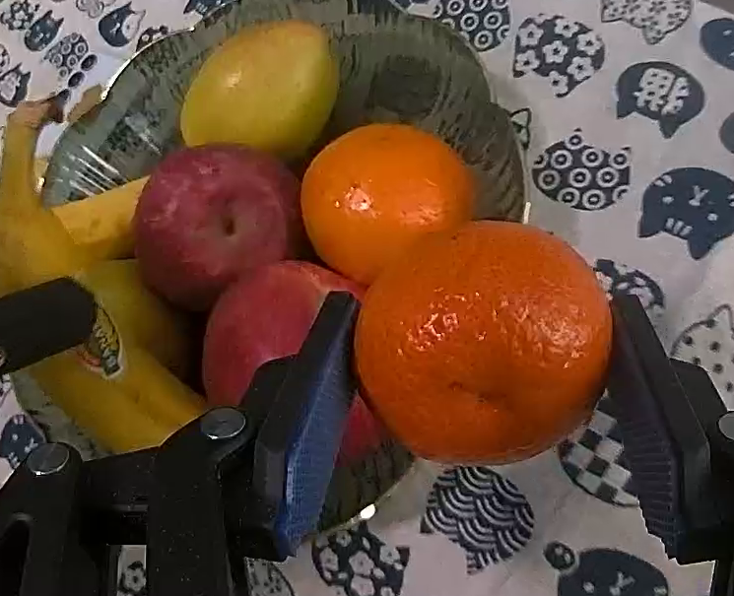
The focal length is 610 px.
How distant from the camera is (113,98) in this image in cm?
29.3

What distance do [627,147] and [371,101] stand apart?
12.0 cm

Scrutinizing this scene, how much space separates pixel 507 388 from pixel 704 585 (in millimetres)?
153

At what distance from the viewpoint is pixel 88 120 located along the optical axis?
29.1cm

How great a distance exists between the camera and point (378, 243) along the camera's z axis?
205 mm

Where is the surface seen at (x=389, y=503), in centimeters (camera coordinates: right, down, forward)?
(0.6, 7.8, 22.0)

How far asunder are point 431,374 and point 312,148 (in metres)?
0.191

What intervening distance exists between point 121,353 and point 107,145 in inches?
6.51

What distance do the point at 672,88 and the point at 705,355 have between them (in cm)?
11.5

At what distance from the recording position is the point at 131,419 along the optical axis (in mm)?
184

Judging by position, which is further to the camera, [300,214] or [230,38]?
[230,38]

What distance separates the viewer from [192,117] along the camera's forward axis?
25.9 cm

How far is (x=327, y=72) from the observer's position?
24.8cm

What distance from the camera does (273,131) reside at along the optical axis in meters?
0.248

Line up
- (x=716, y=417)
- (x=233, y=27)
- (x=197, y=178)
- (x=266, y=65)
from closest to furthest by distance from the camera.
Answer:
1. (x=716, y=417)
2. (x=197, y=178)
3. (x=266, y=65)
4. (x=233, y=27)

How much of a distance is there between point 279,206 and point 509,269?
0.146m

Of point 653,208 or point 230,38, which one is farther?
point 230,38

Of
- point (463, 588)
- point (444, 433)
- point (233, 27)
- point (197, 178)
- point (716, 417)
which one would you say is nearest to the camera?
point (716, 417)

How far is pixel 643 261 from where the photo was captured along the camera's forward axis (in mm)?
204

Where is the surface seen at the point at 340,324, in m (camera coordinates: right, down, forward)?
(-0.005, 0.005, 0.107)

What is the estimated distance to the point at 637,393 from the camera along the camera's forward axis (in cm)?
8.5

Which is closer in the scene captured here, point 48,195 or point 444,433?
point 444,433

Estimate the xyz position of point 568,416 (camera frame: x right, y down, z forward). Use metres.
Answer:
(0.032, 0.021, 0.096)
